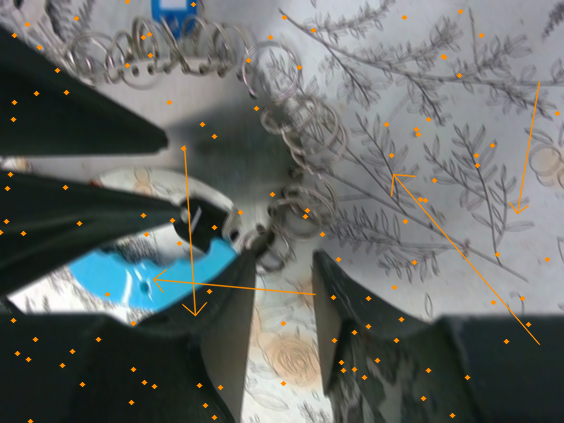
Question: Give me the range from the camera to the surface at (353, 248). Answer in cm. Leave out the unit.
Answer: 14.6

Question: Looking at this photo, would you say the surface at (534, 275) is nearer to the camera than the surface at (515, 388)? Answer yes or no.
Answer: no

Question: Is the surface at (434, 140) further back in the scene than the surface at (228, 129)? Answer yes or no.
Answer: no

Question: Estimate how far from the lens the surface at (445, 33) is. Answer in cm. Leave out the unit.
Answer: 11.8

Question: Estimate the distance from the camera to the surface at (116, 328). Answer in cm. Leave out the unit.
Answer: 3.6

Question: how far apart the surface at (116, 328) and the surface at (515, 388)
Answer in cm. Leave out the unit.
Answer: 3.8

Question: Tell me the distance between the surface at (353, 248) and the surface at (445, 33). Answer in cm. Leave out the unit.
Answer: 8.6

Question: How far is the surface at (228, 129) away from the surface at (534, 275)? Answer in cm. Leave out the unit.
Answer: 13.2

